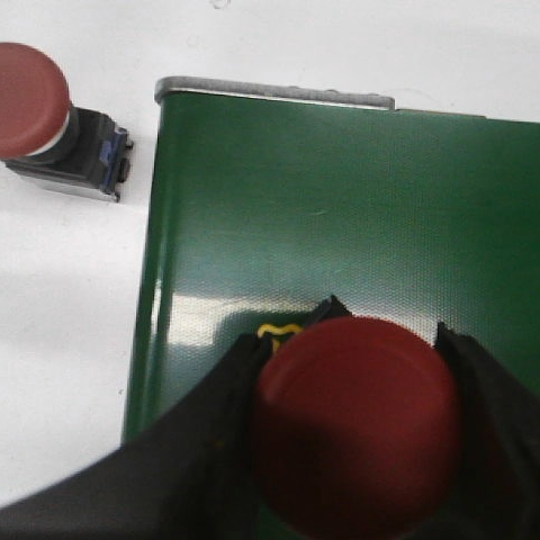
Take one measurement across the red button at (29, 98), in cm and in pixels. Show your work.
Real size ≈ 3.5 cm
Edge pixels: (29, 47), (29, 153)
Size in the image = 153 − 47 = 106 px
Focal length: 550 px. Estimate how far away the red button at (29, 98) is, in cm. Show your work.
Distance = focal length × real size ÷ size in the image = 550 × 3.5 ÷ 106 = 18.2 cm
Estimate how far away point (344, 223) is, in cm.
18.3
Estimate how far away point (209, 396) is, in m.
0.09
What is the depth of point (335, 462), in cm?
9.6
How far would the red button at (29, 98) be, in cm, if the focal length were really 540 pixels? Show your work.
Distance = focal length × real size ÷ size in the image = 540 × 3.5 ÷ 106 = 17.8 cm
